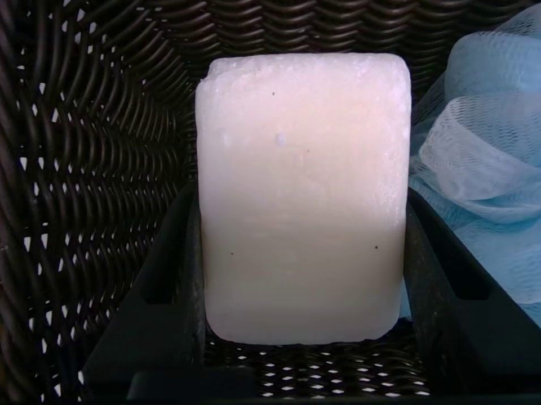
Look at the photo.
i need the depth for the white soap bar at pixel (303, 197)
That's 10.5 centimeters.
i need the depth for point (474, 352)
That's 7.0 centimeters.
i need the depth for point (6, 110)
That's 10.1 centimeters.
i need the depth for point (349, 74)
That's 10.2 centimeters.
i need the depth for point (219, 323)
That's 11.6 centimeters.
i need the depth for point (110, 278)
That's 13.8 centimeters.
